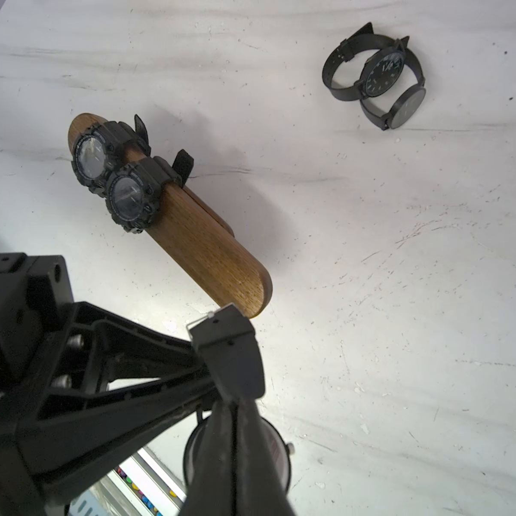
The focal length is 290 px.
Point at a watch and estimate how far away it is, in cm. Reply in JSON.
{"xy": [381, 70], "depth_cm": 26.9}
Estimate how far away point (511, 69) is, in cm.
28.4
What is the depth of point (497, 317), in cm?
27.7
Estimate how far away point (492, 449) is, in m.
0.274
